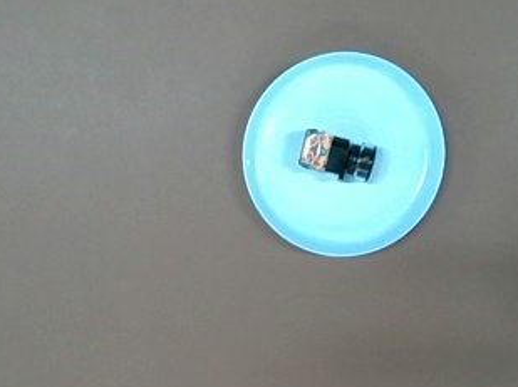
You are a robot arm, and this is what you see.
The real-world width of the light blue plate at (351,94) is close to 18.6 cm.
